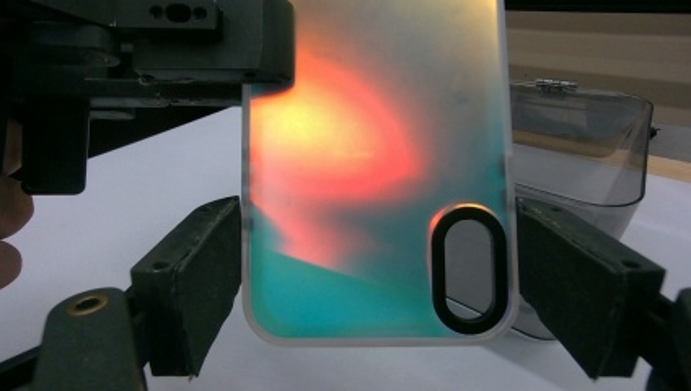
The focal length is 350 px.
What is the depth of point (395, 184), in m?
0.092
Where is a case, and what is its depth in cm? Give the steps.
Position in the image: (377, 144)
Opposite edges: (245, 172), (506, 172)
Apparent size = 506 - 245 = 261 px
Real size ≈ 6.8 cm
Distance from the camera = focal length * real size / apparent size = 350 * 6.8 / 261 = 9.1 cm
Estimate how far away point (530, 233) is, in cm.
8.6
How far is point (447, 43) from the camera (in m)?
0.095
